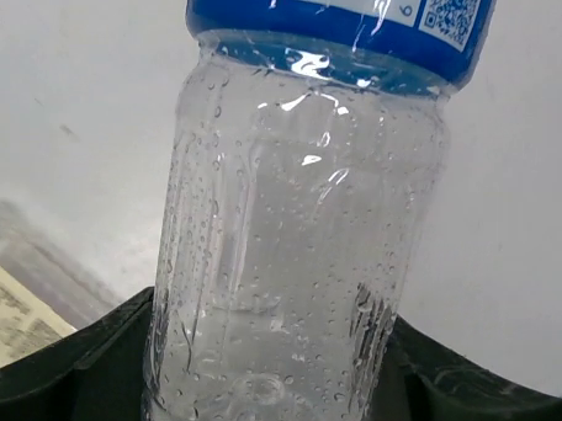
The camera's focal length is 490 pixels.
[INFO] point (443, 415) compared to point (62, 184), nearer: Point (443, 415)
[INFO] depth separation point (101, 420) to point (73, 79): 280 mm
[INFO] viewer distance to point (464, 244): 371 mm
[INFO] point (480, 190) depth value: 377 mm
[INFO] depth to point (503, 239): 373 mm
